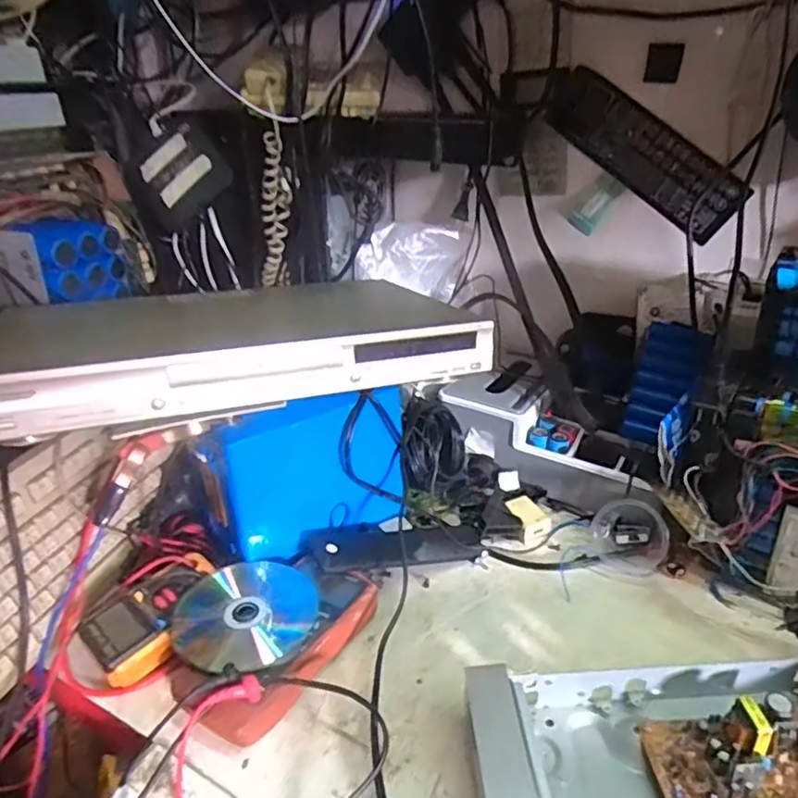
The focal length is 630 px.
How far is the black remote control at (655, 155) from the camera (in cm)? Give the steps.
Opposite edges: (555, 78), (731, 217)
True size parallel to the image plane ≈ 24.7 cm
Size in pixels = √((731 - 555)² + (217 - 78)²) = 224 px
Depth = focal length · true size / size in pixels = 630 · 24.7 / 224 = 69.5 cm
